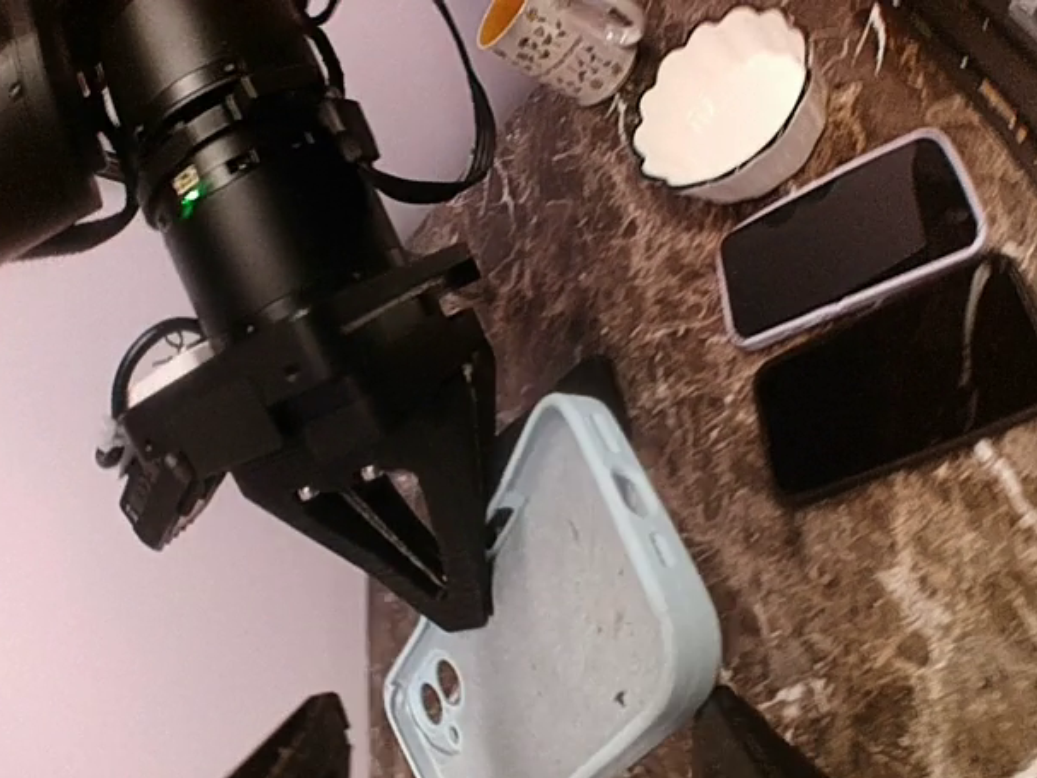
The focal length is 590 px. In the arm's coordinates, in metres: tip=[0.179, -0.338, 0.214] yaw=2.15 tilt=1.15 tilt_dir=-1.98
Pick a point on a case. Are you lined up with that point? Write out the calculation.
Case: at (595, 657)
Going straight down, the gripper lands at: (637, 710)
Gap right in the image ≈ -0.012 m
Gap up in the image ≈ 0.013 m
Image right, in the arm's axes = (cos(yaw), sin(yaw)) = (cos(2.15), sin(2.15)) = (-0.547, 0.837)
Image up, in the arm's axes = (-sin(yaw), cos(yaw)) = (-0.837, -0.547)
Move = gap right · image right + gap up · image up = -0.012 · (-0.547, 0.837) + 0.013 · (-0.837, -0.547) = (-0.004, -0.017) m
Goal = tip + move = (0.179, -0.338) + (-0.004, -0.017) = (0.175, -0.355) m
Length of the move = √((-0.004)² + (-0.017)²) = 0.017 m
Lined up (within 0.02 m)? 0.017 < 0.02, so yes
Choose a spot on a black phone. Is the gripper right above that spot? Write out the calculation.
Black phone: at (952, 363)
Going straight down, the gripper lands at: (637, 710)
Gap right in the image ≈ 0.066 m
Gap up in the image ≈ 0.112 m
Image right, in the arm's axes = (cos(yaw), sin(yaw)) = (cos(2.15), sin(2.15)) = (-0.547, 0.837)
Image up, in the arm's axes = (-sin(yaw), cos(yaw)) = (-0.837, -0.547)
Move = gap right · image right + gap up · image up = 0.066 · (-0.547, 0.837) + 0.112 · (-0.837, -0.547) = (-0.130, -0.006) m
Goal = tip + move = (0.179, -0.338) + (-0.130, -0.006) = (0.049, -0.344) m
Length of the move = √((-0.130)² + (-0.006)²) = 0.130 m
Lined up (within 0.02 m)? 0.130 ≥ 0.02, so no
